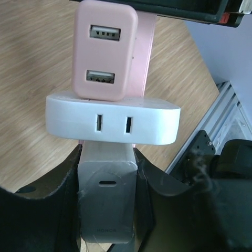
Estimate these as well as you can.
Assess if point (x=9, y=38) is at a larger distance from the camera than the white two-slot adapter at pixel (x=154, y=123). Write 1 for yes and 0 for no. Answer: 1
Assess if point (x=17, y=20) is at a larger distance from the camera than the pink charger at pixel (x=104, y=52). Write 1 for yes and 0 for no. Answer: 1
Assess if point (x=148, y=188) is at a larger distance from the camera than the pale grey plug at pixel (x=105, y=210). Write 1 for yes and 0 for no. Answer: 0
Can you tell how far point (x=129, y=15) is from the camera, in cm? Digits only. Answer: 8.9
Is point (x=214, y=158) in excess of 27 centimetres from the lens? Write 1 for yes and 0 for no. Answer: 1
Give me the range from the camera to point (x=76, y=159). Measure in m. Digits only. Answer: 0.115
